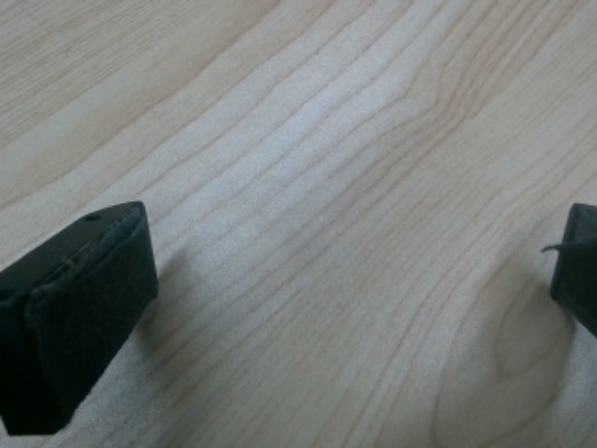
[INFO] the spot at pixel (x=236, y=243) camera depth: 10.2 cm
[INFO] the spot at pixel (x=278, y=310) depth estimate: 9.5 cm
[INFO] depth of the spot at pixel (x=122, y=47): 12.9 cm
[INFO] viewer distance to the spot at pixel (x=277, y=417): 8.6 cm
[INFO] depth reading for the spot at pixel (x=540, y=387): 8.6 cm
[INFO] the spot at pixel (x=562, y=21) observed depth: 12.8 cm
